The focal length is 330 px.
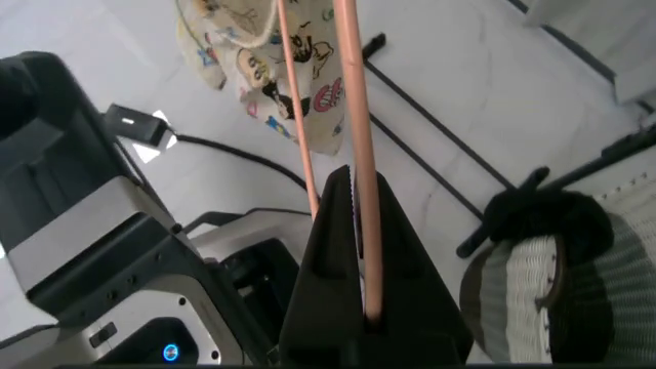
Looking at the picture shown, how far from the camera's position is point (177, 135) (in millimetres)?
1152

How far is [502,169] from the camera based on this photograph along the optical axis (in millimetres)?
1085

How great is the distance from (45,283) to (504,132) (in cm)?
122.4

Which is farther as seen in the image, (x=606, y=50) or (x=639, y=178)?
(x=606, y=50)

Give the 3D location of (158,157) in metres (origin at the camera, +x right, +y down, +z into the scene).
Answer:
(-0.570, -0.097, 1.135)

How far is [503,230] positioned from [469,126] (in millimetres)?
548

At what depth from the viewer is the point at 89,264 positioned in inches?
13.24

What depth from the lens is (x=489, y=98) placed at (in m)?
1.158

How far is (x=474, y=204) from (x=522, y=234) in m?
0.422

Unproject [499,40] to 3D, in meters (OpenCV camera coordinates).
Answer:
(0.649, -0.538, 1.219)

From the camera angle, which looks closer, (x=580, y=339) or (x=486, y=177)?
(x=580, y=339)

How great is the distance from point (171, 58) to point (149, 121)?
29.0cm

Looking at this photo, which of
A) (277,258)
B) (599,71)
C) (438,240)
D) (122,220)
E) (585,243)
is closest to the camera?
(122,220)

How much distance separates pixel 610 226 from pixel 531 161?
2.006 feet

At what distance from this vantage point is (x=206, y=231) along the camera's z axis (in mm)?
841

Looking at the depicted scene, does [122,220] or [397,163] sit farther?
[397,163]

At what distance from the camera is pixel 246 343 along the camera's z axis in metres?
0.332

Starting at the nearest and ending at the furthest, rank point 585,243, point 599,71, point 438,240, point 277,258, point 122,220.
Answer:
point 122,220 → point 585,243 → point 277,258 → point 438,240 → point 599,71

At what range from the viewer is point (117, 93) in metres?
1.209

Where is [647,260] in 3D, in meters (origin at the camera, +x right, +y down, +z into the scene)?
(0.687, 0.160, 0.698)

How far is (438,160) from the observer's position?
1.101 metres

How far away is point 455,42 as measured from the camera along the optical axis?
4.027 ft

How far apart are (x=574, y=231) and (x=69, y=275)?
2.296 feet
